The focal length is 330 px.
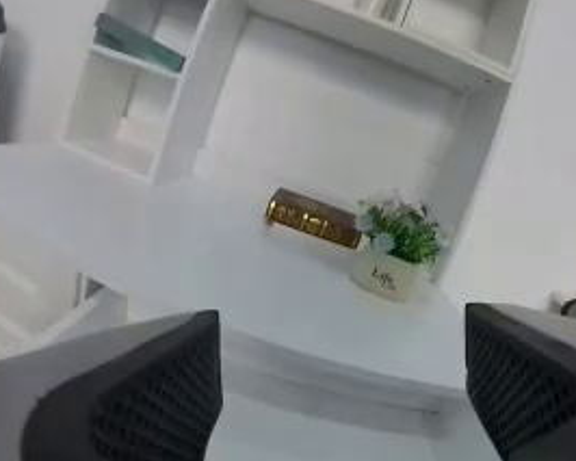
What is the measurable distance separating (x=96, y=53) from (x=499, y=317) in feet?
3.00

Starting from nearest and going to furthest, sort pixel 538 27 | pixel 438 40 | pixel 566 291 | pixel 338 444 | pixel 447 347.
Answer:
pixel 338 444 → pixel 447 347 → pixel 438 40 → pixel 538 27 → pixel 566 291

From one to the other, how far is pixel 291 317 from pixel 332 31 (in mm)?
695

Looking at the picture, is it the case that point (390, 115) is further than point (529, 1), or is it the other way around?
point (390, 115)

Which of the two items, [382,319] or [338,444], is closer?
[338,444]

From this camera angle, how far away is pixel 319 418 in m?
0.46

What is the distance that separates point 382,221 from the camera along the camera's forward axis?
1.905 ft

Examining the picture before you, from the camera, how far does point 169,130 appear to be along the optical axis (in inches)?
27.37

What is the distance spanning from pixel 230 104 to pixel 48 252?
643 millimetres

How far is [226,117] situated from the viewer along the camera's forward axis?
90.4cm

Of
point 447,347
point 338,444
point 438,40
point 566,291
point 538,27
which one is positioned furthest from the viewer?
point 566,291

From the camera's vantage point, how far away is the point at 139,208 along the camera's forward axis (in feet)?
2.00

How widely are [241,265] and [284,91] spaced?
21.37 inches

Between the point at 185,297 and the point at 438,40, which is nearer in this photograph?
the point at 185,297

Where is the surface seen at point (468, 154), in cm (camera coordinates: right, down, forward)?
(44.9, -17.6, 71.9)

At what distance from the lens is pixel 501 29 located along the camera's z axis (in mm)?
614

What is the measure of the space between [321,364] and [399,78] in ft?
2.51

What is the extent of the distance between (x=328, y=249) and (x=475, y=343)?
0.65 meters

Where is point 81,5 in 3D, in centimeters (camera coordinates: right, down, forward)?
(-72.6, -69.3, 85.9)

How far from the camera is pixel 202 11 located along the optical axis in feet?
2.69

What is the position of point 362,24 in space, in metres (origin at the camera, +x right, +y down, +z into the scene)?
(0.155, -0.450, 0.610)

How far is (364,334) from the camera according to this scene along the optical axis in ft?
1.56

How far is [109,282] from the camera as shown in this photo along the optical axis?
0.40 m
